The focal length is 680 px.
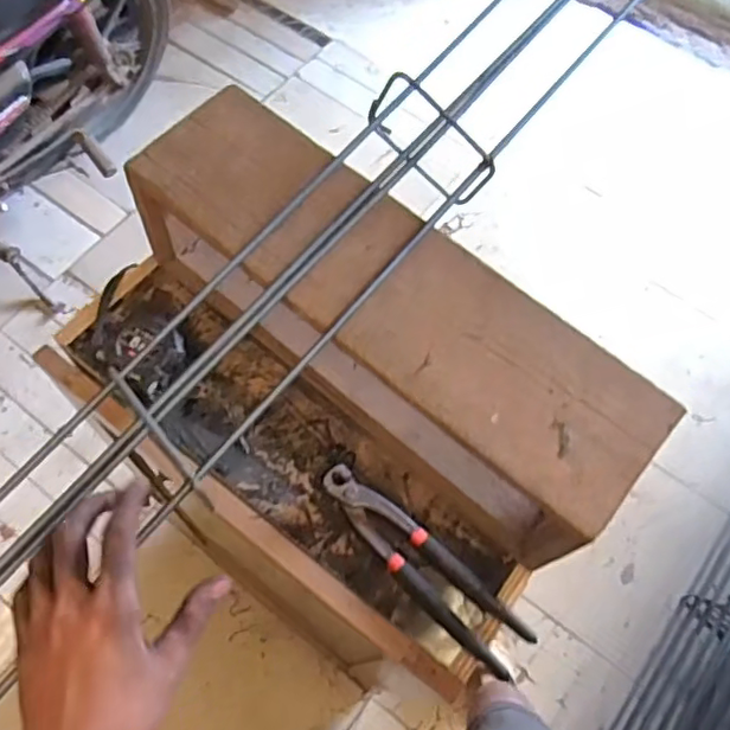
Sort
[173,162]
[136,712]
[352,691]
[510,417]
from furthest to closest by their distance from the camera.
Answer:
[352,691]
[173,162]
[510,417]
[136,712]

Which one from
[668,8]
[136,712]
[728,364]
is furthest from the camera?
[668,8]

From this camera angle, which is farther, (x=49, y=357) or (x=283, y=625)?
(x=283, y=625)

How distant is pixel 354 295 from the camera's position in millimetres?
536

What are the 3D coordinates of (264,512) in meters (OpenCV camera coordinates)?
(-0.090, 0.133, 0.612)

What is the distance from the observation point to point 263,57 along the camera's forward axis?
214.1 cm

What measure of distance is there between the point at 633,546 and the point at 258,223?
4.303 feet

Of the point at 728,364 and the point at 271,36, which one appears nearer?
the point at 728,364

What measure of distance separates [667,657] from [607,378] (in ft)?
3.86

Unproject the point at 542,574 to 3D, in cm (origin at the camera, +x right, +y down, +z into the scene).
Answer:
(39.2, 46.3, 150.3)

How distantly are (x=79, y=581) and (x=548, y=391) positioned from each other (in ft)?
1.12

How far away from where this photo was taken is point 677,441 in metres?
1.68

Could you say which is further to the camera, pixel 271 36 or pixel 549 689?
pixel 271 36

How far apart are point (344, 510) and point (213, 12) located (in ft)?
6.80

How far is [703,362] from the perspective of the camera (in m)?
1.70

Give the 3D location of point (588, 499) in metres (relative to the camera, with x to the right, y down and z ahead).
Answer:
(0.158, 0.095, 0.479)

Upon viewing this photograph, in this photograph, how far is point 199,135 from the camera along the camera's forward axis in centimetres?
59.8

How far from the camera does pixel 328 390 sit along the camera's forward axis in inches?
25.49

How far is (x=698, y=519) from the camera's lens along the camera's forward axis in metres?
1.61

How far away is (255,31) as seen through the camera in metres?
2.18

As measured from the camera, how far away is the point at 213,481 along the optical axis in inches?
24.22

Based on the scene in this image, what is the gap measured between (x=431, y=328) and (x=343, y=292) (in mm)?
76

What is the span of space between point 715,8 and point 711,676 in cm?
214.4
